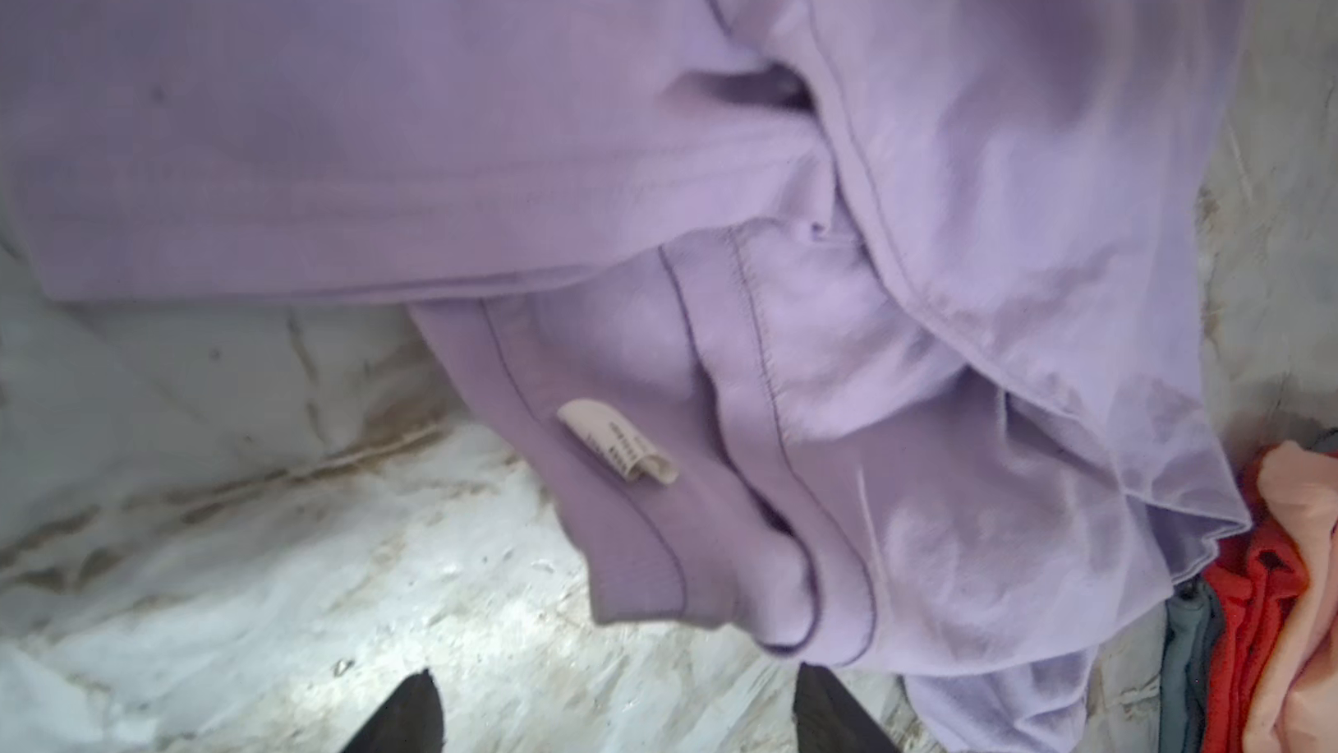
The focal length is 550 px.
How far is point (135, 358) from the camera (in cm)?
9.7
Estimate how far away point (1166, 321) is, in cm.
20.8
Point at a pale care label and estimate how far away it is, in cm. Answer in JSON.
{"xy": [591, 418], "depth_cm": 11.9}
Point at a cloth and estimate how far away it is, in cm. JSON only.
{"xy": [1193, 613], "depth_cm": 31.4}
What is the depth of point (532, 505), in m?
0.135
